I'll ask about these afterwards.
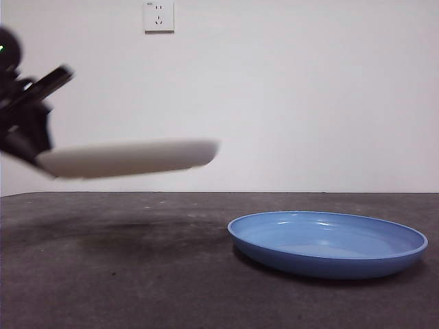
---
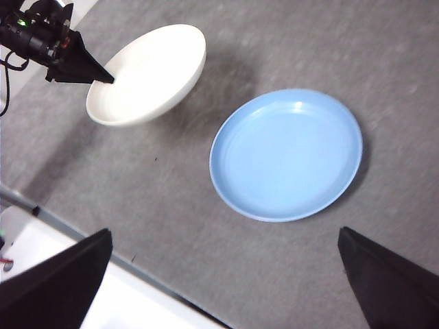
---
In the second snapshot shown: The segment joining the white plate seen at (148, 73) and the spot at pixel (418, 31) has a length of four hundred eight millimetres.
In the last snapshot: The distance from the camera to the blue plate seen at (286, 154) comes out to four hundred twenty-three millimetres.
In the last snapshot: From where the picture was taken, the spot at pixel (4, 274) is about four hundred eighty-four millimetres away.
